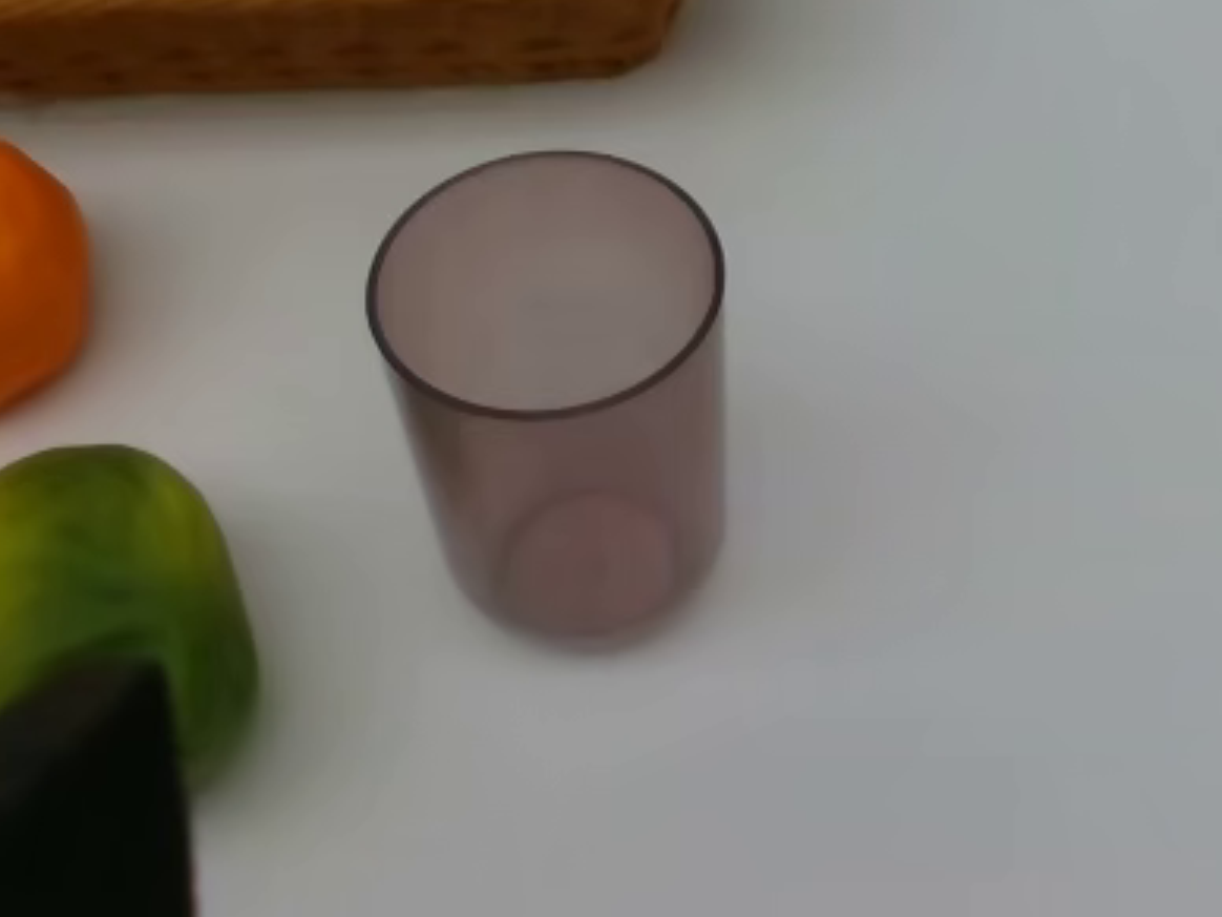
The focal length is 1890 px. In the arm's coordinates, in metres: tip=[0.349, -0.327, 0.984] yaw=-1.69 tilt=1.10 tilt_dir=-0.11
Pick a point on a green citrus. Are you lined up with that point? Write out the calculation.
Green citrus: at (89, 603)
Going straight down, the gripper lands: below the image
Gap right in the image ≈ -0.146 m
Gap up in the image ≈ 0.133 m
Image right, in the arm's axes = (cos(yaw), sin(yaw)) = (cos(-1.69), sin(-1.69)) = (-0.119, -0.993)
Image up, in the arm's axes = (-sin(yaw), cos(yaw)) = (0.993, -0.119)
Move = gap right * image right + gap up * image up = -0.146 * (-0.119, -0.993) + 0.133 * (0.993, -0.119) = (0.149, 0.129) m
New position = tip + move = (0.349, -0.327) + (0.149, 0.129) = (0.498, -0.198) m
Length of the move = sqrt(0.149^2 + 0.129^2) = 0.197 m
Lined up (within 0.02 m)? 0.197 >= 0.02, so no
